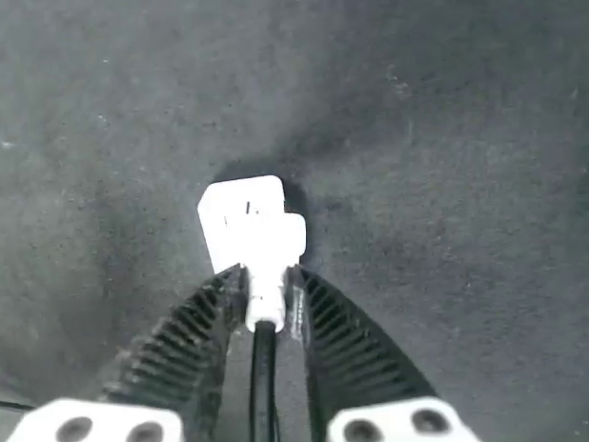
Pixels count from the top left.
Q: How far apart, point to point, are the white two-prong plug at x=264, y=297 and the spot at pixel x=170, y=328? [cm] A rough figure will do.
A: 3
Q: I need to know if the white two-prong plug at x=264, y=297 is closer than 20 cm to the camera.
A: yes
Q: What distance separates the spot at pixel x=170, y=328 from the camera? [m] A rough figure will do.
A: 0.10
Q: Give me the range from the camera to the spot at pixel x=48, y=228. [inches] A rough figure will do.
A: 7
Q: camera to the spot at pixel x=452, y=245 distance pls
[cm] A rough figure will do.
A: 18
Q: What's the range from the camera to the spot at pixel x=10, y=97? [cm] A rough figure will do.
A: 15
